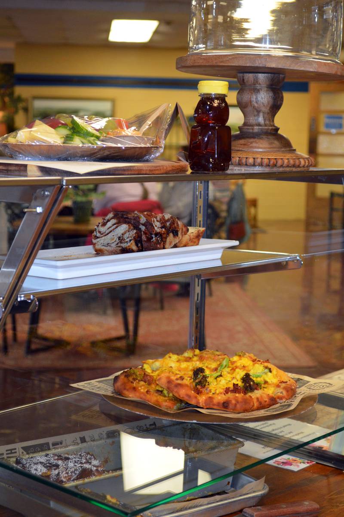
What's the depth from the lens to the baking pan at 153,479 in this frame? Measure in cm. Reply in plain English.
Looking through the camera, the baking pan at 153,479 is about 129.9 cm away.
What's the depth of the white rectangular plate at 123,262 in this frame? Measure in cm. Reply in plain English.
Looking through the camera, the white rectangular plate at 123,262 is about 136.3 cm away.
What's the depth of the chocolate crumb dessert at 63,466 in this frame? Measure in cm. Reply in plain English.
Looking through the camera, the chocolate crumb dessert at 63,466 is about 133.6 cm away.
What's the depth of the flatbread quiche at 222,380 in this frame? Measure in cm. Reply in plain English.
Looking through the camera, the flatbread quiche at 222,380 is about 149.9 cm away.
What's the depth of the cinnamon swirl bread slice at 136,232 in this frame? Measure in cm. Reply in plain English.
Looking through the camera, the cinnamon swirl bread slice at 136,232 is about 142.1 cm away.
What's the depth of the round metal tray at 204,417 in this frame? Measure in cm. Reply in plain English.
Looking through the camera, the round metal tray at 204,417 is about 141.9 cm away.
